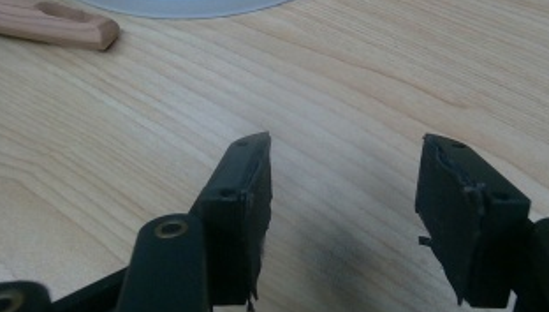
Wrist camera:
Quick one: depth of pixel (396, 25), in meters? 0.176
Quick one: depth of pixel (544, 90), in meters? 0.154
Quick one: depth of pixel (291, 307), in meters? 0.120
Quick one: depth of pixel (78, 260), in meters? 0.130
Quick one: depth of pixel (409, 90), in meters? 0.157
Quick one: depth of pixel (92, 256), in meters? 0.131
